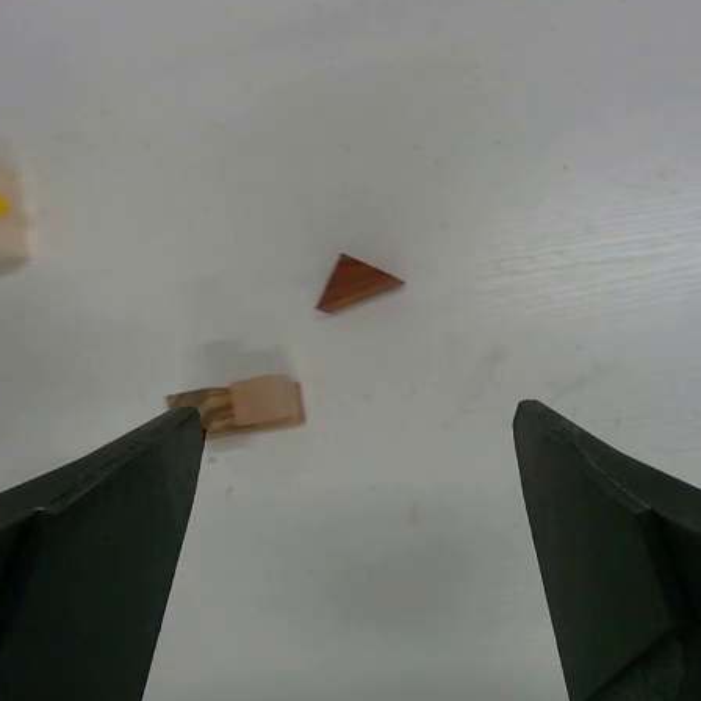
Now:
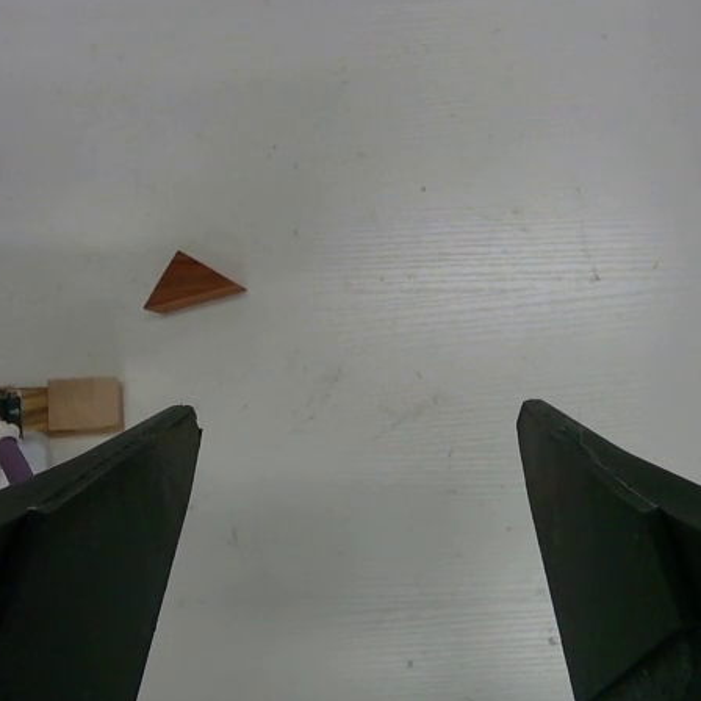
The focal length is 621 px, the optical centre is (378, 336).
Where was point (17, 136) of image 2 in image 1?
[192, 171]
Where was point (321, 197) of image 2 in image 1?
[466, 188]
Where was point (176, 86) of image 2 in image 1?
[322, 106]
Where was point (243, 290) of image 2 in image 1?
[402, 283]
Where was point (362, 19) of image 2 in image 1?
[488, 15]
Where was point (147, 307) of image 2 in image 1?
[318, 308]
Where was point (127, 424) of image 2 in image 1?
[308, 416]
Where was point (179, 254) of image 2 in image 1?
[342, 256]
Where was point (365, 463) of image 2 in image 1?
hidden
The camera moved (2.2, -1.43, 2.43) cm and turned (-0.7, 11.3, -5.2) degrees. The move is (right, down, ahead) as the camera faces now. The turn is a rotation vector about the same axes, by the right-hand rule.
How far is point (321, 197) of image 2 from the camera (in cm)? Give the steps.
Match in image 1: (466, 188)
Lens distortion: small
Without the rotation = (466, 188) rotated by (0.7, -11.3, 5.2) degrees = (356, 185)
Disparity in x = 356 - 321 = 35 px
Pixels from centre = 356 - 378 = -22 px
Depth = (focal length * move right - pixels from centre * move ahead) / disparity = (621 * 2.2 - (-22) * 2.43) / 35 = (1366.2 - (-53.46)) / 35 = 1419.66 / 35 = 40.6 cm
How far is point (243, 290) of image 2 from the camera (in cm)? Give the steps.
Match in image 1: (402, 283)
Lens distortion: small
Without the rotation = (402, 283) rotated by (0.7, -11.3, 5.2) degrees = (284, 272)
Disparity in x = 284 - 243 = 41 px
Pixels from centre = 284 - 378 = -94 px
Depth = (focal length * move right - pixels from centre * move ahead) / disparity = (621 * 2.2 - (-94) * 2.43) / 41 = (1366.2 - (-228.42)) / 41 = 1594.62 / 41 = 38.9 cm
